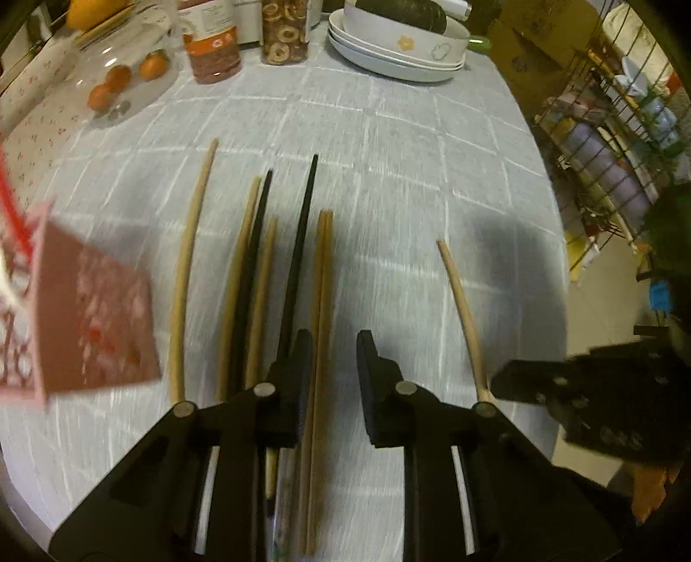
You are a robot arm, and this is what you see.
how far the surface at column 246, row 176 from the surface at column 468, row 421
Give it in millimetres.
190

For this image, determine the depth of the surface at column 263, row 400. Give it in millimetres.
71

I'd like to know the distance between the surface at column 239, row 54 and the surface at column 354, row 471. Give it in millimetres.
384

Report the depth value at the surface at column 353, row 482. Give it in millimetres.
122

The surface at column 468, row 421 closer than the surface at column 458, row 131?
Yep.

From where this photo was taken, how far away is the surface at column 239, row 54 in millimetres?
204

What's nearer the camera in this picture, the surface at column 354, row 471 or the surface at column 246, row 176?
surface at column 354, row 471

